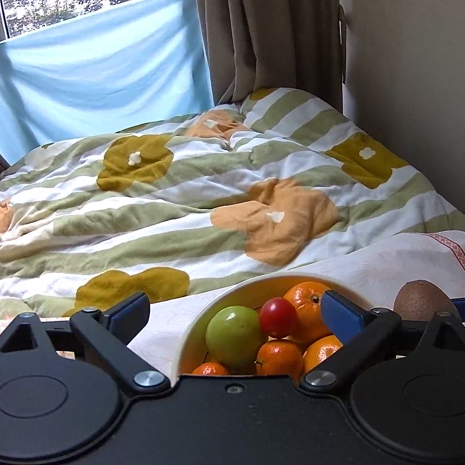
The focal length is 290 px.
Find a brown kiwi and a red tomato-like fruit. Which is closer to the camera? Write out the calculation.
Brown kiwi: pixel (420, 300), depth ≈ 16.9 cm
Red tomato-like fruit: pixel (277, 314), depth ≈ 21.6 cm
Comparison: 16.9 < 21.6
Closer: brown kiwi
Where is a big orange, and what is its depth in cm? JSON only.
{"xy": [305, 296], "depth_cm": 24.1}
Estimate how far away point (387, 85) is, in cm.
91.9
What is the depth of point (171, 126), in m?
1.075
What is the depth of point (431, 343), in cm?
7.0
